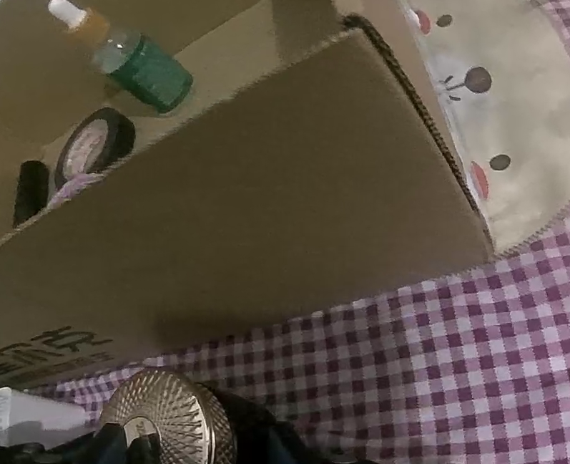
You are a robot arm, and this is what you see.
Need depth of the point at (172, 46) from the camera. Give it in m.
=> 0.335 metres
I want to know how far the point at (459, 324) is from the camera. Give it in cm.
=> 17.0 centimetres
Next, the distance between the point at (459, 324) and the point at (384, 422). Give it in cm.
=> 4.1 centimetres
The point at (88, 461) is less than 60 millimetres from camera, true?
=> no
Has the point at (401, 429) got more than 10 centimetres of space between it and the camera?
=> yes
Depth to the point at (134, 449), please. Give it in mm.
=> 133 millimetres
